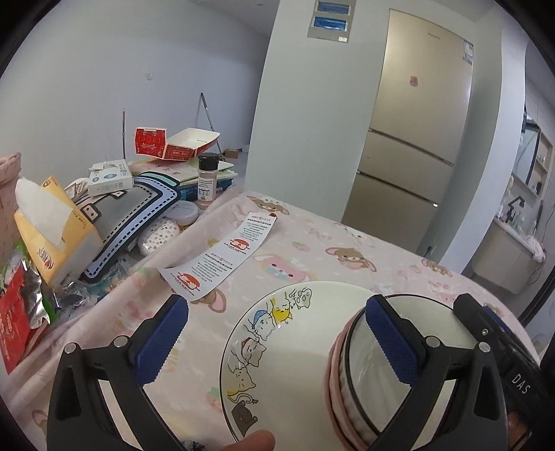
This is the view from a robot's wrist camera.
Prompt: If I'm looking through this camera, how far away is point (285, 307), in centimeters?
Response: 19.7 centimeters

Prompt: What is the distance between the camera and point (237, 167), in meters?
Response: 3.076 meters

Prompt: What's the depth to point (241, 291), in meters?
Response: 0.252 meters

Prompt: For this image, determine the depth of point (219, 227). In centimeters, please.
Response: 34.1 centimeters

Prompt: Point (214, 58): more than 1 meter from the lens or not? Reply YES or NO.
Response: YES

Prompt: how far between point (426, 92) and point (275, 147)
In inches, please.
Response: 50.6 inches

